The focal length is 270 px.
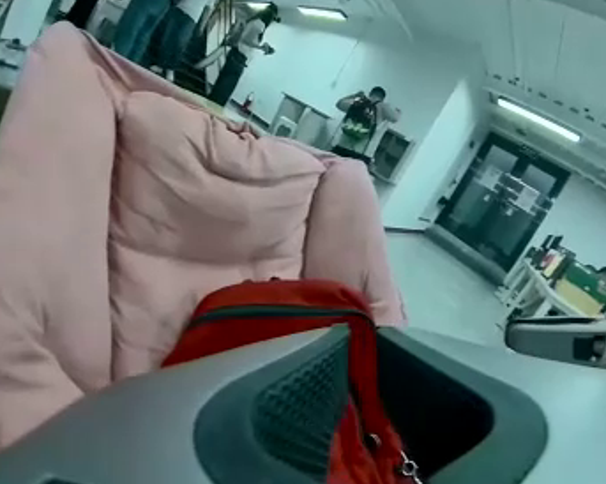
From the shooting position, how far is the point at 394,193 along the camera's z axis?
3210mm

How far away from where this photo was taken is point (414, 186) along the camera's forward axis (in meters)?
3.42

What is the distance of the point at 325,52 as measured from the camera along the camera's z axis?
376.4cm

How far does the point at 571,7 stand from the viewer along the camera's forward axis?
0.84 metres

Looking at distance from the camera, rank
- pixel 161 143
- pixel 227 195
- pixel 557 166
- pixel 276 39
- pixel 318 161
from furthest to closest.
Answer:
pixel 276 39, pixel 557 166, pixel 318 161, pixel 227 195, pixel 161 143

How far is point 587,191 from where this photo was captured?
2.78 meters

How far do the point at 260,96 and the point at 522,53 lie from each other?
4.33 m

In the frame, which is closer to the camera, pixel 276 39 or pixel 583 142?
pixel 583 142

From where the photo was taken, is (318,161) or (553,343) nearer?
(553,343)

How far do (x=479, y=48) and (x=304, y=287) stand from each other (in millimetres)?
3854

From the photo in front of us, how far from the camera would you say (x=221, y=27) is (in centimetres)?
399.9

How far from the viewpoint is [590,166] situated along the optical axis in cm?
264.7

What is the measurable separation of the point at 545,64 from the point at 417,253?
2.97 metres

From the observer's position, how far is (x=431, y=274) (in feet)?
10.12

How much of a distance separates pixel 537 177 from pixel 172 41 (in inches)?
239.02

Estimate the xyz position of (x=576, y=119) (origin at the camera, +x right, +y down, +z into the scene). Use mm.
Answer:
(3516, -1526, 2085)

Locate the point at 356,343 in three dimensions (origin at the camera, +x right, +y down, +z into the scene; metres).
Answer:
(0.076, 0.156, 0.395)

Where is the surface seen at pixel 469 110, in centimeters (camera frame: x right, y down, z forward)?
(237.6, -190.7, 307.6)

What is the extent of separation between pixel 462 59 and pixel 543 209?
2.90m

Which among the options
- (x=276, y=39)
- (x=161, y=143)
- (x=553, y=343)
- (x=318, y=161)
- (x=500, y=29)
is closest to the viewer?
(x=553, y=343)

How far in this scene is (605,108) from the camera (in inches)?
62.02

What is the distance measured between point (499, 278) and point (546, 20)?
3.98m
